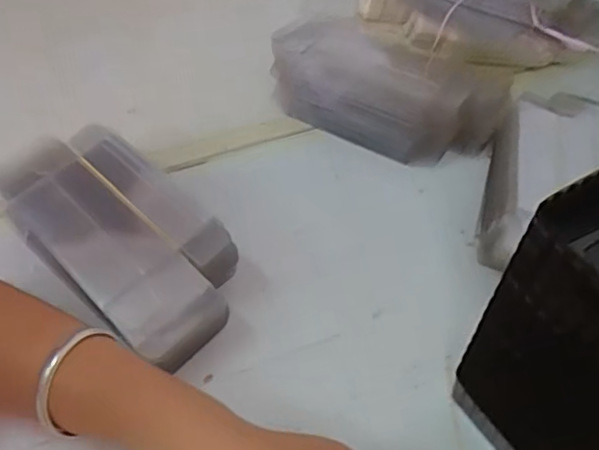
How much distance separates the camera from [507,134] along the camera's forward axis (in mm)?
460

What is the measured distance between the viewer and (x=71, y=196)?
14.83 inches

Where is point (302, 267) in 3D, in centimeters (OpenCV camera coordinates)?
(0.2, 2.9, 39.7)

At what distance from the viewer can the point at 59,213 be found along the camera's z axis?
0.368 m

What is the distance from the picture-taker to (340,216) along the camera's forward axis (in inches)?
16.76

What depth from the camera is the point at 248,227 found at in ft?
1.343

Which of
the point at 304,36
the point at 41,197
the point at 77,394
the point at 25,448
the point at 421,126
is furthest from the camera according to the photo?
the point at 304,36

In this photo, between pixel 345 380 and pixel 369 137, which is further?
pixel 369 137

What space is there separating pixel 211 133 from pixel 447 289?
24.0 centimetres

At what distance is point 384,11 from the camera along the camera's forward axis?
58.9 centimetres

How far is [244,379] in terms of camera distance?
340mm

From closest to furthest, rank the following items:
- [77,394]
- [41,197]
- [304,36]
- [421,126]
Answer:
[77,394] → [41,197] → [421,126] → [304,36]

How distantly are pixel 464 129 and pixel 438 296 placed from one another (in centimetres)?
15.6

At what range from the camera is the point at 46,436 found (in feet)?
1.024

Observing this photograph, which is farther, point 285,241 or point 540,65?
point 540,65

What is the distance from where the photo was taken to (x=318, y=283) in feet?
1.276

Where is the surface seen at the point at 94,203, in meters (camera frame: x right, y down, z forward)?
(-0.138, -0.015, 0.372)

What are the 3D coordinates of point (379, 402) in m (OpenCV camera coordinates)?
(0.047, 0.103, 0.334)

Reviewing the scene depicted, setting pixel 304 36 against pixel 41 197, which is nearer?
pixel 41 197

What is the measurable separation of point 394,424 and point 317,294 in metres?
0.097

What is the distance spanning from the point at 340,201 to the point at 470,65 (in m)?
0.209

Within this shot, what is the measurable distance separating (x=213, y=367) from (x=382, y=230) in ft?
0.524

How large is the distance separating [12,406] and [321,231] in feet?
0.753
